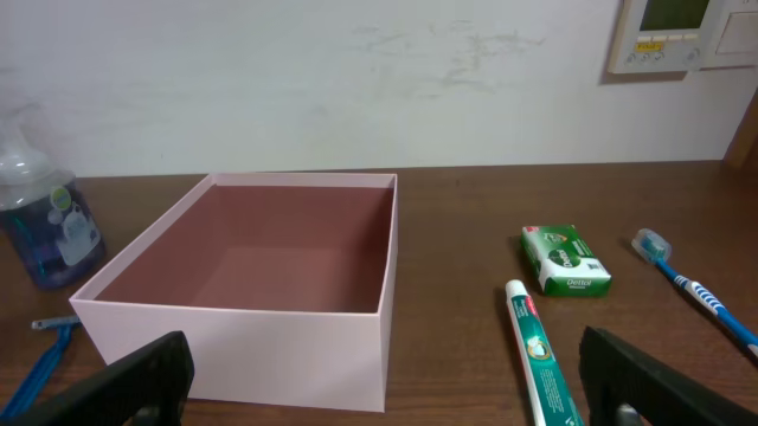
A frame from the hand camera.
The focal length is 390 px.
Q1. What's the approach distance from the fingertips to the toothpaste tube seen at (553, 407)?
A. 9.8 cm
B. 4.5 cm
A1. A

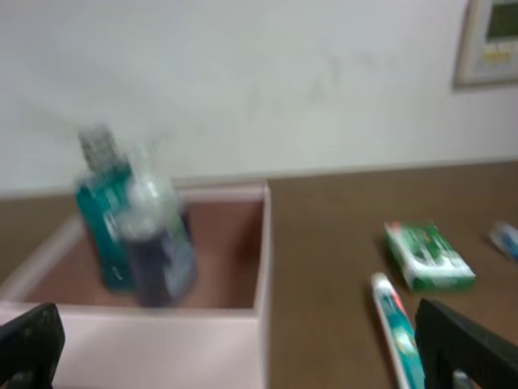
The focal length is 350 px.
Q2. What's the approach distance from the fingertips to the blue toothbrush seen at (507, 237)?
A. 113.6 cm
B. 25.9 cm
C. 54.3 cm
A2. B

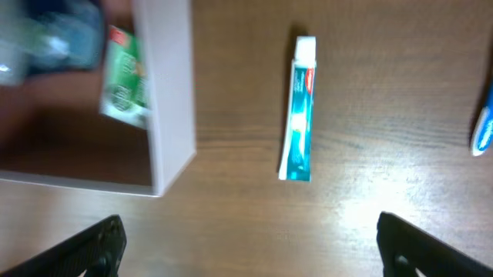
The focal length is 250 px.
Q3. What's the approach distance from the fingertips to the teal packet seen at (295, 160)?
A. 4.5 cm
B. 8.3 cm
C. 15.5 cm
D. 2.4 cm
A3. C

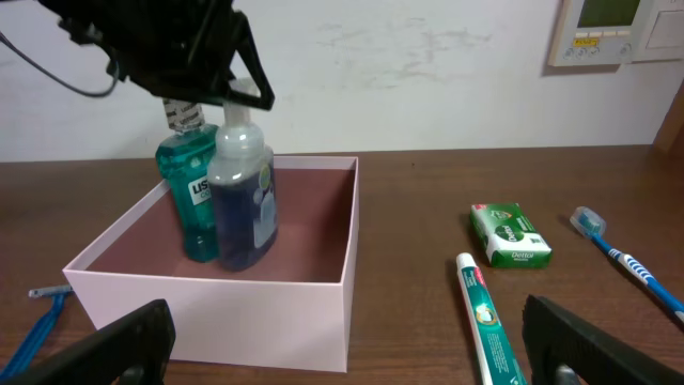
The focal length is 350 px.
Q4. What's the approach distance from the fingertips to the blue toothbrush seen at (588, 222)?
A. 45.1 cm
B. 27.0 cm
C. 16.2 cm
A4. B

